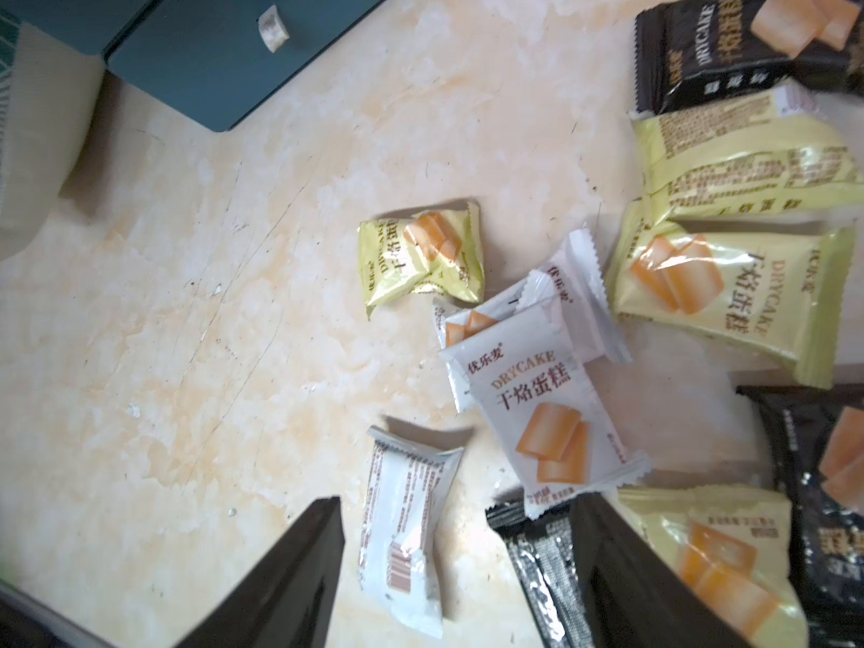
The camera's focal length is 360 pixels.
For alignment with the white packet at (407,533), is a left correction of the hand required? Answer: Yes.
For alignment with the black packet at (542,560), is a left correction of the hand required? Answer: No.
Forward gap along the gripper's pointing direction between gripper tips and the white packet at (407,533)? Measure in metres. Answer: Around 0.051 metres.
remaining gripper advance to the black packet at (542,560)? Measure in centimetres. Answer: Around 3.3 centimetres.
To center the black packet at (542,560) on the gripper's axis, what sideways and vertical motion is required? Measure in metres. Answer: Right: 0.038 metres, down: 0.066 metres.
